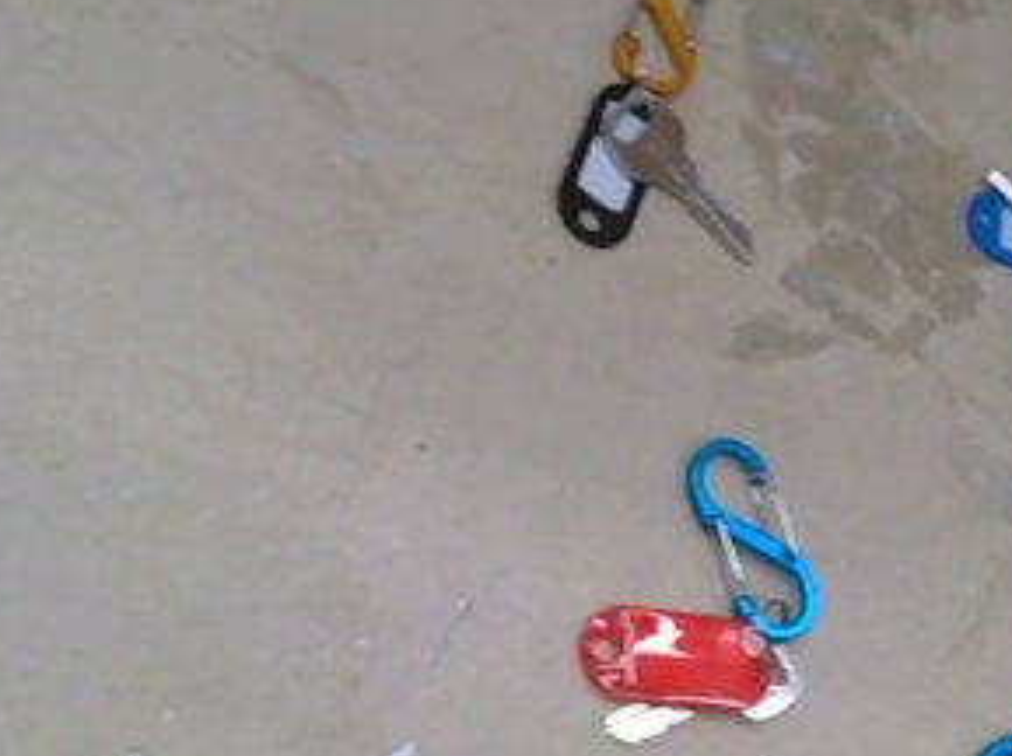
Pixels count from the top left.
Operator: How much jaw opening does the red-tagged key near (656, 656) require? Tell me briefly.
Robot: Edge to edge, the red-tagged key near (656, 656) spans 22 millimetres.
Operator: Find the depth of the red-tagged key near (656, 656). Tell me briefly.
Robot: Seen from the camera, the red-tagged key near (656, 656) lies at a depth of 314 millimetres.
